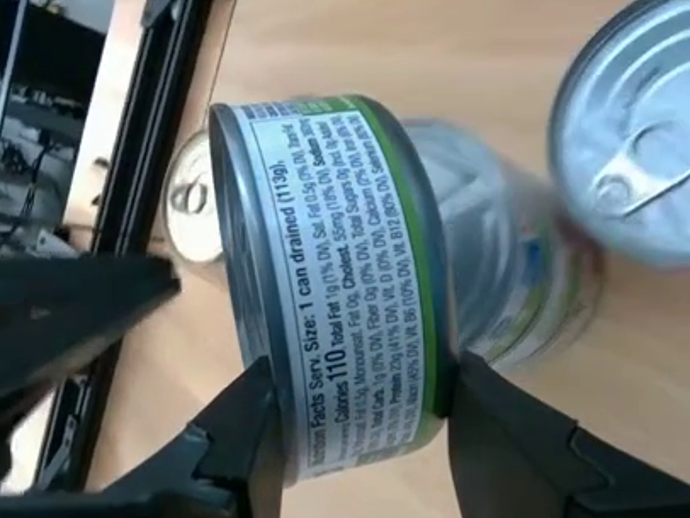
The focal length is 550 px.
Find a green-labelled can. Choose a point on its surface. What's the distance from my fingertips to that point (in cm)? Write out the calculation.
Where the fingertips would meet: pixel (371, 381), depth: about 10.9 cm
Green-labelled can: pixel (332, 286), depth: about 8.8 cm
Ahead = object depth - fingertip depth = 8.8 - 10.9 = -2.1 cm
Right of the fingertips: about -0.8 cm
Down from the fingertips: about -1.9 cm
Distance = sqrt(ahead^2 + right^2 + down^2) = sqrt((-2.1)^2 + (-0.8)^2 + (-1.9)^2) = 2.9 cm
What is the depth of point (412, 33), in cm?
28.7
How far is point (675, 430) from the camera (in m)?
0.201
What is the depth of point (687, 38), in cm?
15.1
